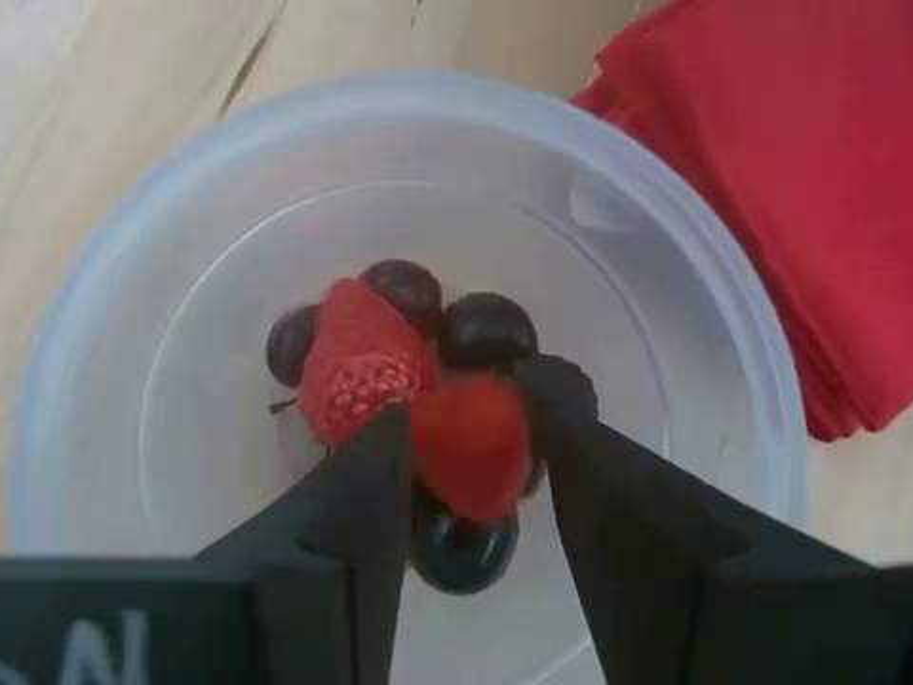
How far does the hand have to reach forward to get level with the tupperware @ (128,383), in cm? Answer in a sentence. The approach depth from the fingertips to the tupperware @ (128,383) is about 5.1 centimetres.
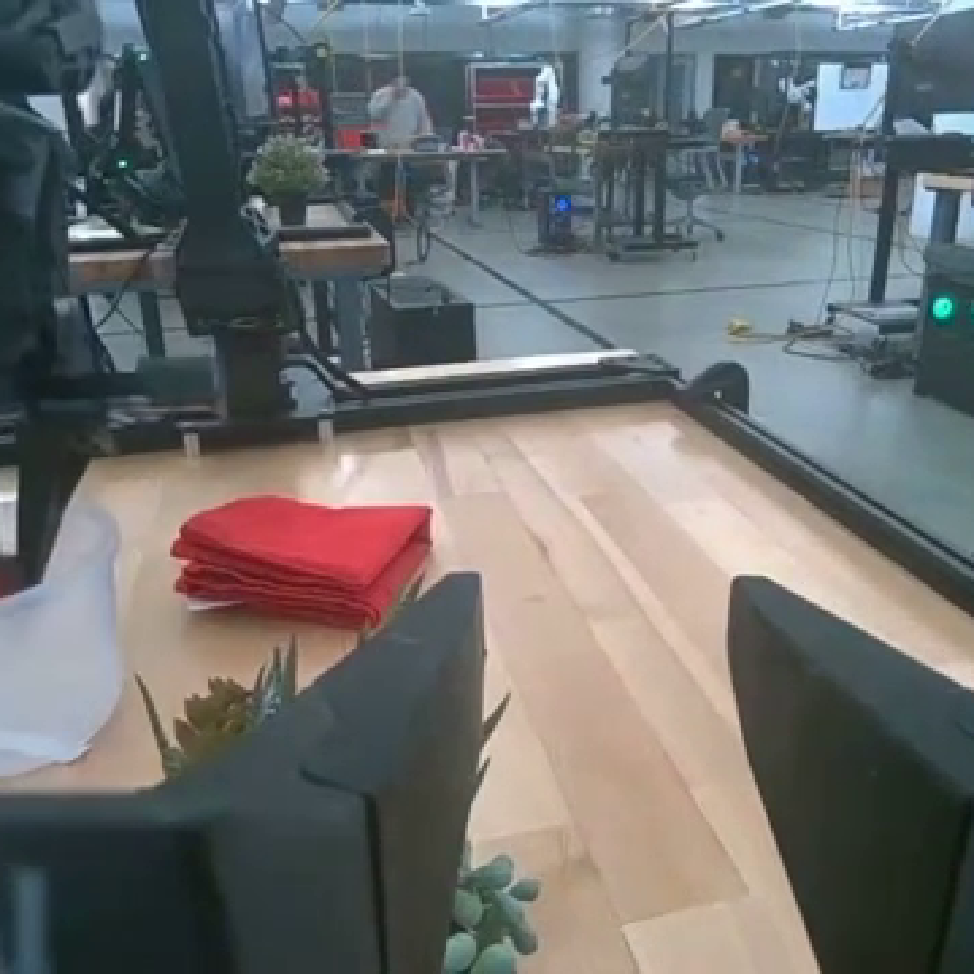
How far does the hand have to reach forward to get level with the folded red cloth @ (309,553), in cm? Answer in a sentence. The approach depth from the fingertips to the folded red cloth @ (309,553) is about 34.4 centimetres.
